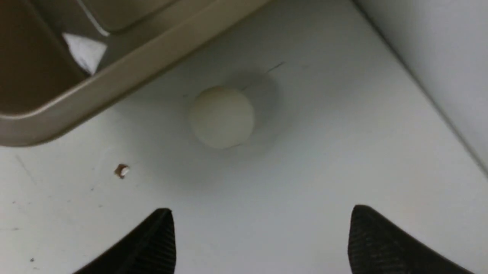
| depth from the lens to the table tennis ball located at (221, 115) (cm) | 23 |
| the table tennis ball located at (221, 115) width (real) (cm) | 4 |
